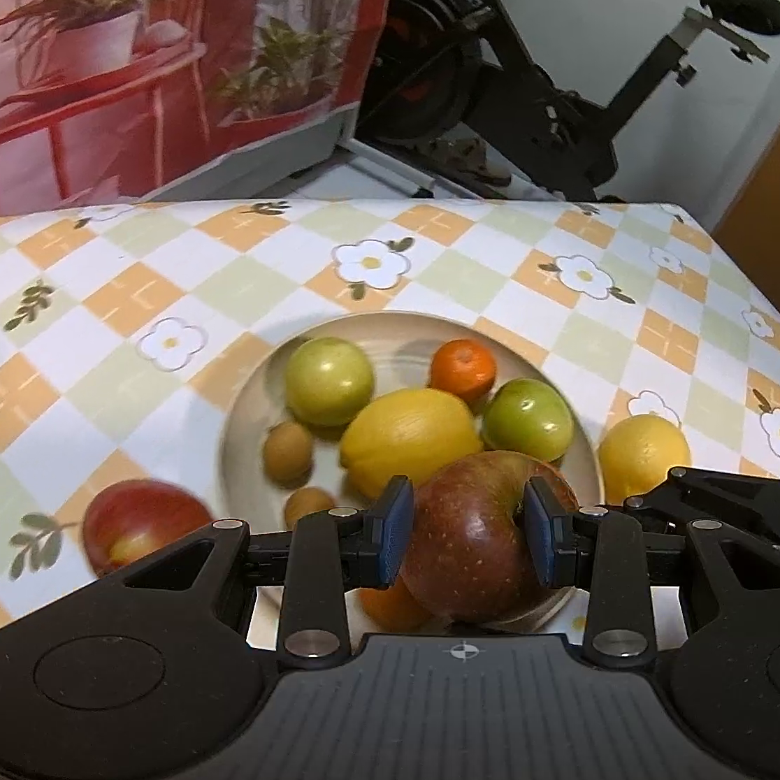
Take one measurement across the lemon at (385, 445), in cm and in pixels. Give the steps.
True size ≈ 6.5 cm
Endpoints: (340, 464), (470, 412)
Size in the image = sqrt((470 - 340)^2 + (464 - 412)^2) = 140 px
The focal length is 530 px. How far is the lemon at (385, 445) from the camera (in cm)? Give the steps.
Depth = focal length * true size / size in the image = 530 * 6.5 / 140 = 24.6 cm
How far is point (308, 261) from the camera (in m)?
0.36
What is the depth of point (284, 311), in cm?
32.6
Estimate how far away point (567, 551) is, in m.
0.11
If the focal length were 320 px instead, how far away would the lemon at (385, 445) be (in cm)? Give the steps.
Depth = focal length * true size / size in the image = 320 * 6.5 / 140 = 14.9 cm
